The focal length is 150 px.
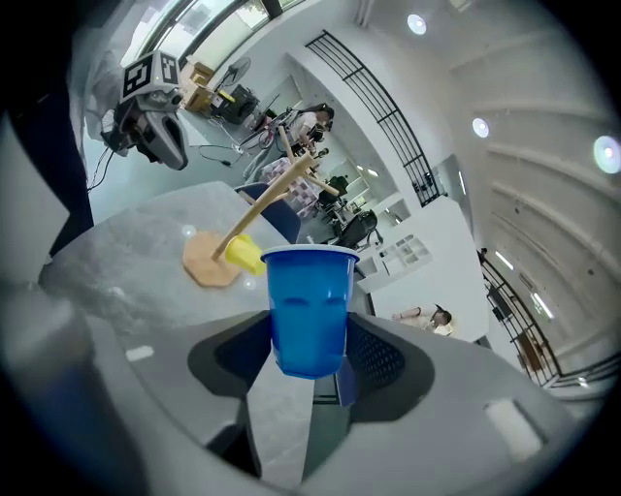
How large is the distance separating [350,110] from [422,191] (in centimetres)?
346.9

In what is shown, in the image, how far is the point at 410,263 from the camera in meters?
3.174

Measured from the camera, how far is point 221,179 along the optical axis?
166.1 cm

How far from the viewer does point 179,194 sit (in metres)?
0.339

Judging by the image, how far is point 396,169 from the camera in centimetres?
379.2

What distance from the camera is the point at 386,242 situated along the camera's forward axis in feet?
14.138

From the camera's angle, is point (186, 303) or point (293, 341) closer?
point (293, 341)

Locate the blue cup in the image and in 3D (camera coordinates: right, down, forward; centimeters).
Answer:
[310, 305], at (-0.1, 3.6, 7.9)

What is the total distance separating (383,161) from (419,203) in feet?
6.280

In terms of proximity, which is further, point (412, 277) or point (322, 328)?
point (412, 277)

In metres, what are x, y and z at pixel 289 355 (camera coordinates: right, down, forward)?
(-0.013, 0.069, 0.076)

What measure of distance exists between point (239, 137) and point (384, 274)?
4.740 m

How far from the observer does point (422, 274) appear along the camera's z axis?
9.420ft

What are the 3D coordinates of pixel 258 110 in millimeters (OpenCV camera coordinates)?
(-1745, -4376, 3785)

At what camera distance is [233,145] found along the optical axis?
233.7 centimetres

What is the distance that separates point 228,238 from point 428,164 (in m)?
5.647

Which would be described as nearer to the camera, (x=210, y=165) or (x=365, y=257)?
(x=210, y=165)

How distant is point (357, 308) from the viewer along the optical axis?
2786 mm
